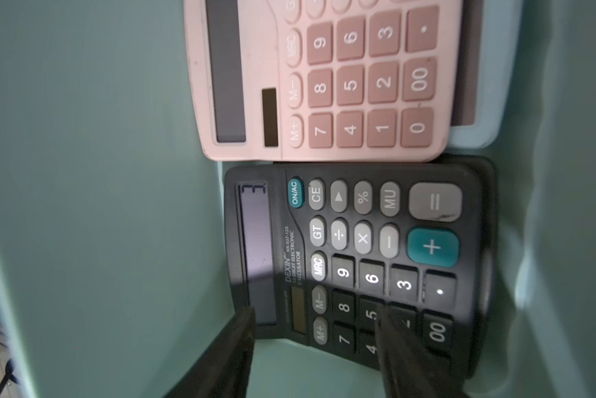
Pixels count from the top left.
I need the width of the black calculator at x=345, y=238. roughly 156mm
